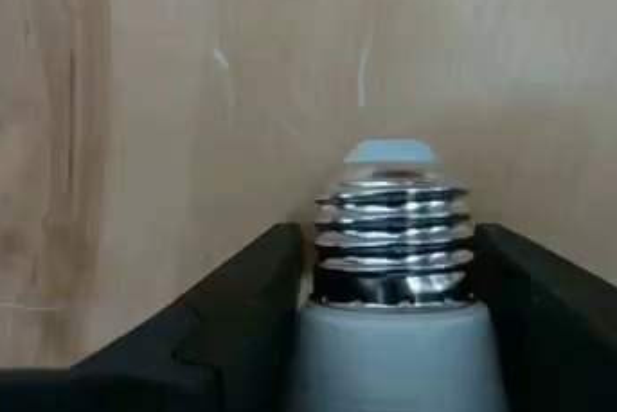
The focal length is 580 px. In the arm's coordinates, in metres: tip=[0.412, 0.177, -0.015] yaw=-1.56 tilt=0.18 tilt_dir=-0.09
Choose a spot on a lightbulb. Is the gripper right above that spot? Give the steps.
Lightbulb: pixel (387, 290)
Spot straight below the gripper: (388, 249)
Error right in the picture ~ -0.004 m
Error up in the picture ~ 0.003 m
Picture right, in the arm's axes = (cos(yaw), sin(yaw)) = (cos(-1.56), sin(-1.56)) = (0.011, -1.000)
Picture up, in the arm's axes = (-sin(yaw), cos(yaw)) = (1.000, 0.011)
Move = error right * picture right + error up * picture up = -0.004 * (0.011, -1.000) + 0.003 * (1.000, 0.011) = (0.003, 0.004) m
Target = tip + move = (0.412, 0.177) + (0.003, 0.004) = (0.415, 0.181) m
Length of the move = sqrt(0.003**2 + 0.004**2) = 0.005 m
Lined up (within 0.02 m)? 0.005 < 0.02, so yes
